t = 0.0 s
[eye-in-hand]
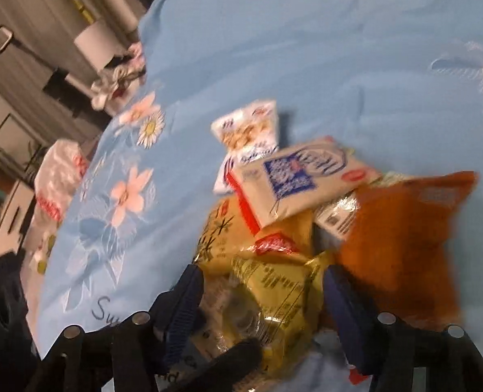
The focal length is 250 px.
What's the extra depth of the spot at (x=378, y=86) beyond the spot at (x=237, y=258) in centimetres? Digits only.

8.4

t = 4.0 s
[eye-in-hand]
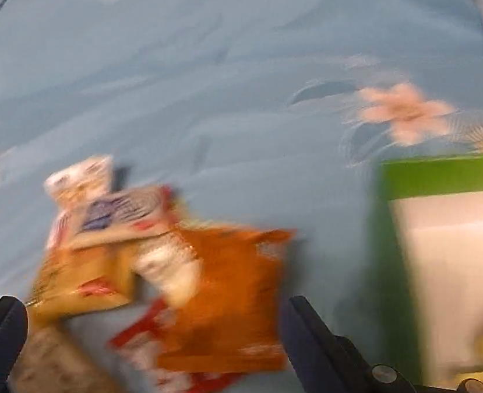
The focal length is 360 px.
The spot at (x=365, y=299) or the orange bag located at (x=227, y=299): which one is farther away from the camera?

spot at (x=365, y=299)

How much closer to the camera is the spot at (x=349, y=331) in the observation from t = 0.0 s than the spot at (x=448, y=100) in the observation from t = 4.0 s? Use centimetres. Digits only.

28.4

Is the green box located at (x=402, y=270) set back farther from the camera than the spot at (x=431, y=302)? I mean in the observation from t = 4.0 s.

No.

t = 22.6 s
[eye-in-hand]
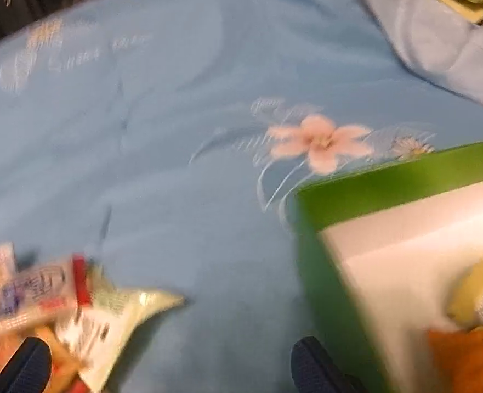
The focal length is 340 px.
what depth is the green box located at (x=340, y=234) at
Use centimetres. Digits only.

20.2

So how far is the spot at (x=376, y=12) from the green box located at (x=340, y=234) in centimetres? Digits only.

44.4

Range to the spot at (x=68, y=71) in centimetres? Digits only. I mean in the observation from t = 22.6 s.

45.0

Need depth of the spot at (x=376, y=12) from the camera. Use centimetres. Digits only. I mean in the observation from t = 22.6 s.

45.9

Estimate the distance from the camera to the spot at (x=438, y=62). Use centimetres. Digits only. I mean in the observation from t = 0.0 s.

20.7

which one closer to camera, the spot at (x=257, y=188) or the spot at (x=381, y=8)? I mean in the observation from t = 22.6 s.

spot at (x=257, y=188)

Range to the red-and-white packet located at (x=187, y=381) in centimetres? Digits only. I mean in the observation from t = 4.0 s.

19.6

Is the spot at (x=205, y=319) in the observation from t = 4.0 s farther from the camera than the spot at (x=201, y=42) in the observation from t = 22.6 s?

No.

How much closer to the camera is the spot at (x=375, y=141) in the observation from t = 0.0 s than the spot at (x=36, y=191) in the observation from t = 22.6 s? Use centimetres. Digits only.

16.4

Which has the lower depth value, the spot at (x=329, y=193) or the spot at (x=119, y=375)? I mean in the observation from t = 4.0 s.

spot at (x=119, y=375)

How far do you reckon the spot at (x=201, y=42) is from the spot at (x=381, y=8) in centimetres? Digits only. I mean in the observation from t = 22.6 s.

29.9

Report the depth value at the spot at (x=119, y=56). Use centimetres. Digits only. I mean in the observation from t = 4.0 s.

50.9

